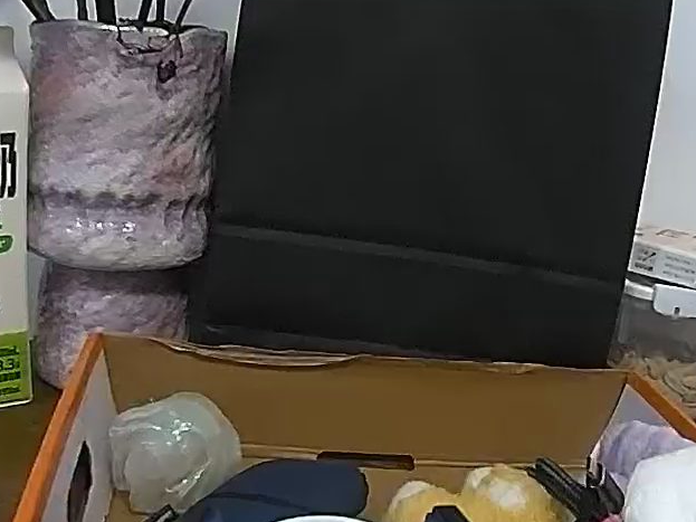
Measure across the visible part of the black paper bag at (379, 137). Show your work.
True size ≈ 25.0 cm
Opposite edges: (220, 113), (643, 179)
Size in pixels = √((643 − 220)² + (179 − 113)²) = 428 px
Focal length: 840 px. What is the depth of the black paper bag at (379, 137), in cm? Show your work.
Distance from the camera = focal length × true size ÷ size in pixels = 840 × 25.0 ÷ 428 = 49.1 cm
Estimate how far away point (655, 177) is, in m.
0.582
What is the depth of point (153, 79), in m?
0.456
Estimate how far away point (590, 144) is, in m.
0.460
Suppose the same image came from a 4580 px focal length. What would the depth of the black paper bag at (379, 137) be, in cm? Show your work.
Distance from the camera = focal length × true size ÷ size in pixels = 4580 × 25.0 ÷ 428 = 267.5 cm
